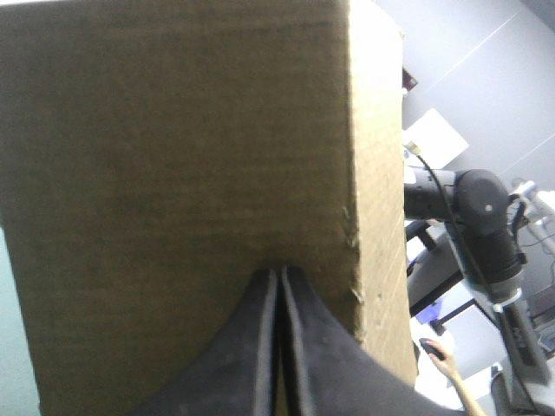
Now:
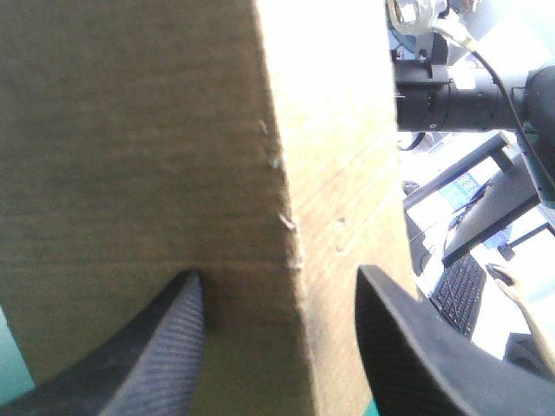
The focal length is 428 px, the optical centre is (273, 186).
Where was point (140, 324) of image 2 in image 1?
on the gripper
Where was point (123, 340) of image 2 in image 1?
on the gripper
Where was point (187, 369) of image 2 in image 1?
on the gripper
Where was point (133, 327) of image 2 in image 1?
on the gripper
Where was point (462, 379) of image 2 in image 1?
on the gripper
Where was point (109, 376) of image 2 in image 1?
on the gripper
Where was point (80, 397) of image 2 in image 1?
on the gripper
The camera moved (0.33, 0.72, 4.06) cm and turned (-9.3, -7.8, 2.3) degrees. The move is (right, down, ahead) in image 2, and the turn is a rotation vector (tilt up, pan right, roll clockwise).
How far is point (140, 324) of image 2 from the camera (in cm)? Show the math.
Match in image 1: it moves with the camera, so can't triangulate
Depth ≈ 8.7 cm
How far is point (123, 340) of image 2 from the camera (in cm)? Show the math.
Match in image 1: it moves with the camera, so can't triangulate
Depth ≈ 8.2 cm
